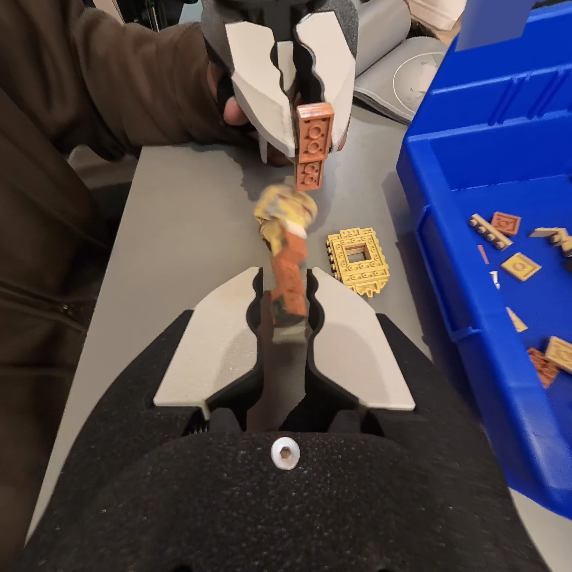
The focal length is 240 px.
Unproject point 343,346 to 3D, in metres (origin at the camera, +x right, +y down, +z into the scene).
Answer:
(0.019, 0.020, 0.080)

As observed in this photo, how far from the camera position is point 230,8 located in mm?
147

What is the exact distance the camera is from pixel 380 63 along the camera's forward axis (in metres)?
0.286

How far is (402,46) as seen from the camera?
11.54 inches

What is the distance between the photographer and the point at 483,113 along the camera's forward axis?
155mm

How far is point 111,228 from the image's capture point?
387 mm

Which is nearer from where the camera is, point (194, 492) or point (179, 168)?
point (194, 492)

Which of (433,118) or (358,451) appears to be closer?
(358,451)

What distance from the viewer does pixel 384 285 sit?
17.0cm

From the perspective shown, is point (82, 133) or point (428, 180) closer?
point (428, 180)

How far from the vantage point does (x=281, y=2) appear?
14.6 cm

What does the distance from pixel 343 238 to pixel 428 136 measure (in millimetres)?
88

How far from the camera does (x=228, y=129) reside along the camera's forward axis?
0.841ft

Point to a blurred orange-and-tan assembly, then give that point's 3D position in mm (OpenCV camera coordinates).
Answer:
(289, 278), at (2, -4, 147)

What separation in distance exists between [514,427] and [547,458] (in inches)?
0.44

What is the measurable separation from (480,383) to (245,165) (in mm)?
271

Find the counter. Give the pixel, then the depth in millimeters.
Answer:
[173,247], 229 millimeters

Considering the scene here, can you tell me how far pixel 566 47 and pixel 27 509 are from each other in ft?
1.406

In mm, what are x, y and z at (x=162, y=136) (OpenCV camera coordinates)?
(-150, -182, 292)
